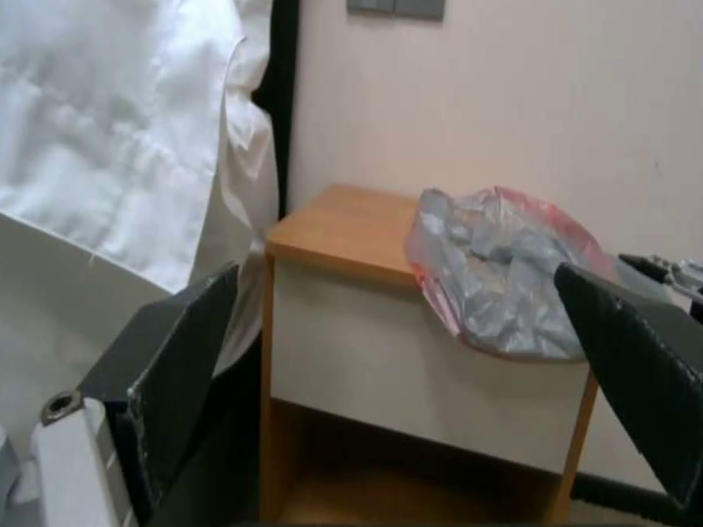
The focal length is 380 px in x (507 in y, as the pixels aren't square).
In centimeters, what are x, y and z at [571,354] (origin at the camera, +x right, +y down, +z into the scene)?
(19.7, 6.2, 33.8)

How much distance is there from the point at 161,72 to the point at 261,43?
45.3 cm

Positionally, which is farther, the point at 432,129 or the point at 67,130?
the point at 432,129

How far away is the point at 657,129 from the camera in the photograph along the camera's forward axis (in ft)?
2.074

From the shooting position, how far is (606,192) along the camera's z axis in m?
0.669

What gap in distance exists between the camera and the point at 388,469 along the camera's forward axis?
72.1 cm

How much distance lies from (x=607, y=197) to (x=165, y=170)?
0.734 meters

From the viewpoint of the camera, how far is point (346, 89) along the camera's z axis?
0.720m

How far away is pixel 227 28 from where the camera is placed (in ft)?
0.562

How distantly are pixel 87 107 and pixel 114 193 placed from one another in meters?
0.030

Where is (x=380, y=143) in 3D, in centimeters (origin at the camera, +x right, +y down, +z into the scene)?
(5.6, -17.0, 73.0)

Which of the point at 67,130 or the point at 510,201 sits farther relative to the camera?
the point at 510,201

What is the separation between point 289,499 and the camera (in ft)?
2.114

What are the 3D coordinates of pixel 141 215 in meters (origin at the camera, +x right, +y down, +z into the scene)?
(-0.098, -0.017, 0.182)

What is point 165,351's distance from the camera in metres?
0.083

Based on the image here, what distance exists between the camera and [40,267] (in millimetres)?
202

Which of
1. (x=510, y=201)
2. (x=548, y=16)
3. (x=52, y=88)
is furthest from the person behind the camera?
(x=548, y=16)

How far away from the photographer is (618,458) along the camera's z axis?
773 mm

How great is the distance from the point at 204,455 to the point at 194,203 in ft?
1.340

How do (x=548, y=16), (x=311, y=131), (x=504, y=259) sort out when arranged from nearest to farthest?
(x=504, y=259) < (x=548, y=16) < (x=311, y=131)

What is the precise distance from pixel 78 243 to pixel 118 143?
39mm

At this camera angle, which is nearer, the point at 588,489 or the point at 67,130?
the point at 67,130

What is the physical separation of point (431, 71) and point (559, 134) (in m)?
0.240
